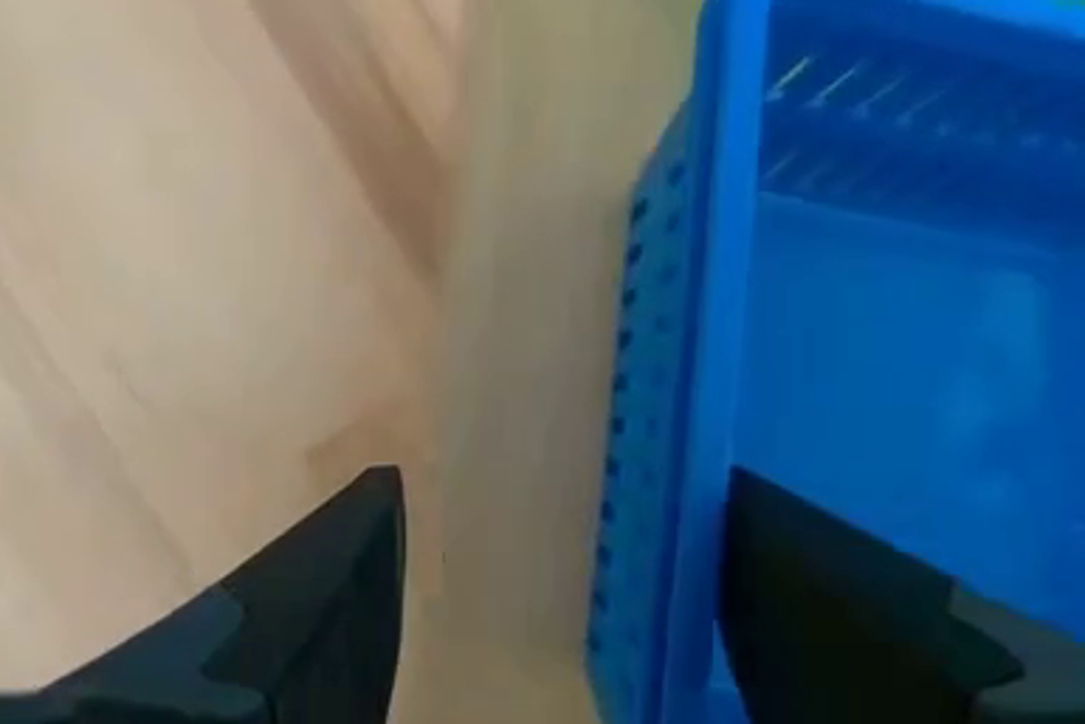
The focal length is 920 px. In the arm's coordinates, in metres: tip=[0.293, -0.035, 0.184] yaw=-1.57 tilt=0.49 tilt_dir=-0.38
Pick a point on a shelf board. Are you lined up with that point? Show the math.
Shelf board: at (517, 398)
Spot straight below the gripper: (396, 454)
Gap right in the image ≈ 0.006 m
Gap up in the image ≈ 0.014 m
Image right, in the arm's axes = (cos(yaw), sin(yaw)) = (cos(-1.57), sin(-1.57)) = (0.001, -1.000)
Image up, in the arm's axes = (-sin(yaw), cos(yaw)) = (1.000, 0.001)
Move = gap right × image right + gap up × image up = 0.006 × (0.001, -1.000) + 0.014 × (1.000, 0.001) = (0.014, -0.006) m
Target = tip + move = (0.293, -0.035) + (0.014, -0.006) = (0.307, -0.041) m
Distance to move = √(0.014² + (-0.006)²) = 0.015 m
Lined up (within 0.02 m)? 0.015 < 0.02, so yes
